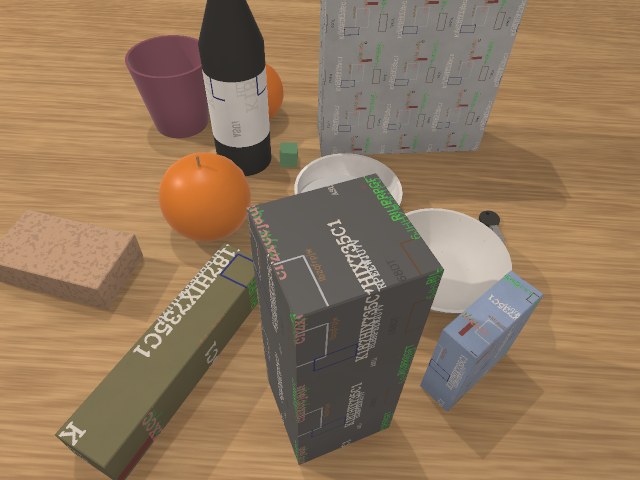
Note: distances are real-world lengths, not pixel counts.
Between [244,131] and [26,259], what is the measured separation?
227 millimetres

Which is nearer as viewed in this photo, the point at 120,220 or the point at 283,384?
the point at 283,384

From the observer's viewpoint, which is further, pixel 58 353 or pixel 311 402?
pixel 58 353

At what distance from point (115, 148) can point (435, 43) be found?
36.4 centimetres

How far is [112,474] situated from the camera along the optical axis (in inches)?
12.84

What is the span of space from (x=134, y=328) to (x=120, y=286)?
0.044m

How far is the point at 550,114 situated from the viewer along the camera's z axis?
63.5 centimetres

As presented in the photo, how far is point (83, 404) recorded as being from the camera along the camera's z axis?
339mm

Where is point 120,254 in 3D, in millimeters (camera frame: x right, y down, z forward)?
(-172, 12, 433)

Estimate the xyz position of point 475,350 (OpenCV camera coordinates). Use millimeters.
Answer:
(99, 70, 319)

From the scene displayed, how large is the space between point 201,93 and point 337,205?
0.365 meters

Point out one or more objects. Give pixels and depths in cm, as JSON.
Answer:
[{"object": "key", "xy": [491, 222], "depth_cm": 50.6}]

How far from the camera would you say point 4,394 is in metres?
0.383

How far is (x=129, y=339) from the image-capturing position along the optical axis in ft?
1.364

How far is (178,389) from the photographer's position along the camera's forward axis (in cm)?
36.5

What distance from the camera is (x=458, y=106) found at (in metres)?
0.535

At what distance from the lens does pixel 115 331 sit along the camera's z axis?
420mm

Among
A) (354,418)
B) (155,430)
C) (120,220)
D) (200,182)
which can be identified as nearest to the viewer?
(354,418)
